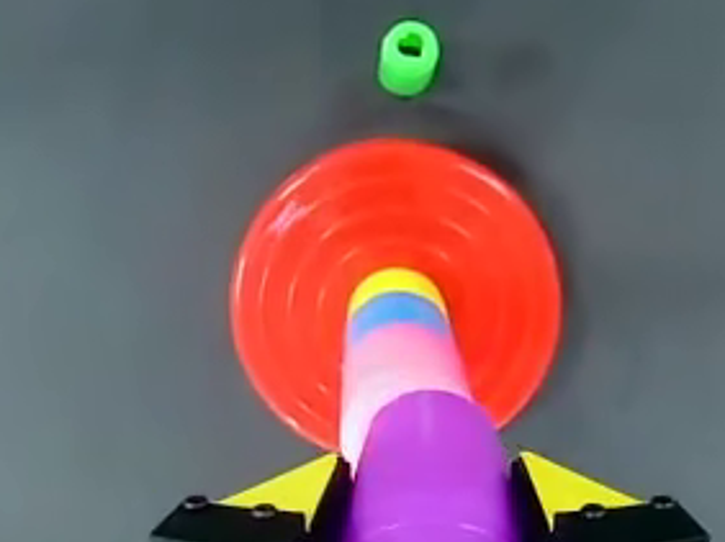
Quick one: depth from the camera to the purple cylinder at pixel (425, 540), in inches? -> 3 inches
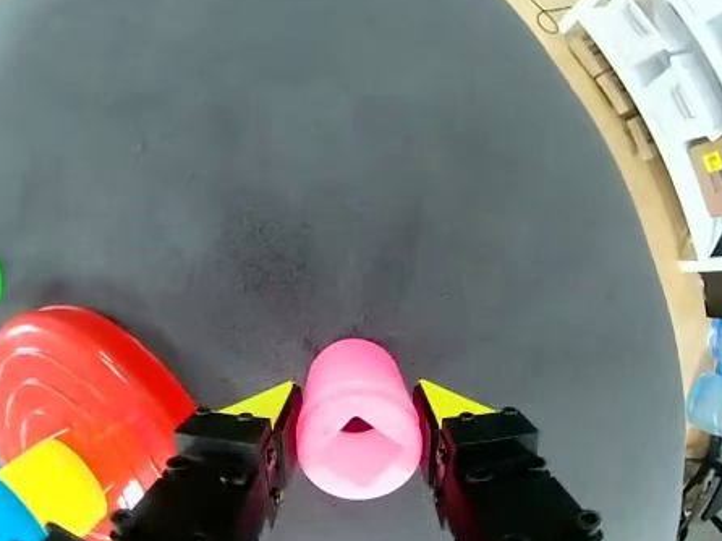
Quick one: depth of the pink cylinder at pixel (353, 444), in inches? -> 3 inches
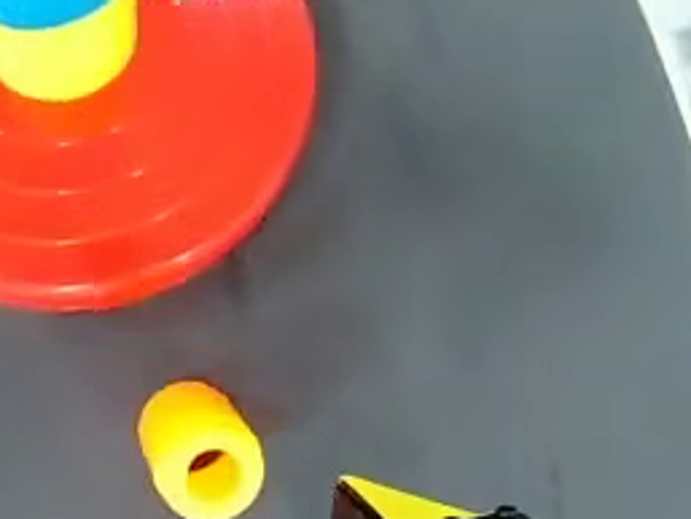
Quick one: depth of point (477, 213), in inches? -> 9 inches
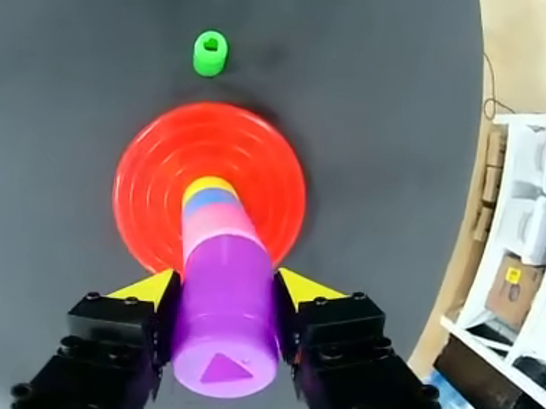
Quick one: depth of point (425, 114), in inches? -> 12 inches
